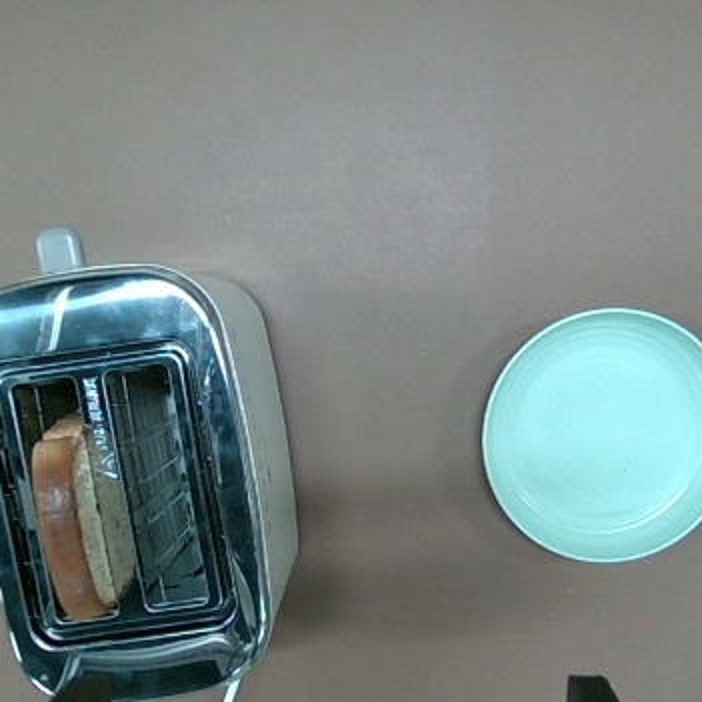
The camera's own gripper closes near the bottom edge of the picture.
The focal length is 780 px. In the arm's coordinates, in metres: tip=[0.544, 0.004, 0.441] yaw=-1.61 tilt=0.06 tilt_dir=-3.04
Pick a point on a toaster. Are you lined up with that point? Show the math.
Toaster: pixel (245, 415)
Where the gripper would land: (372, 398)
Gap right in the picture: about -0.069 m
Gap up in the picture: about 0.016 m (measured parallel to the ground, though from here the point appears below the landing spot)
Picture right, in the arm's axes = (cos(yaw), sin(yaw)) = (cos(-1.61), sin(-1.61)) = (-0.039, -0.999)
Picture up, in the arm's axes = (-sin(yaw), cos(yaw)) = (0.999, -0.039)
Move = gap right * picture right + gap up * picture up = -0.069 * (-0.039, -0.999) + 0.016 * (0.999, -0.039) = (0.019, 0.068) m
New position = tip + move = (0.544, 0.004) + (0.019, 0.068) = (0.563, 0.072) m
Length of the move = sqrt(0.019^2 + 0.068^2) = 0.071 m
Lined up (within 0.02 m)? 0.071 >= 0.02, so no
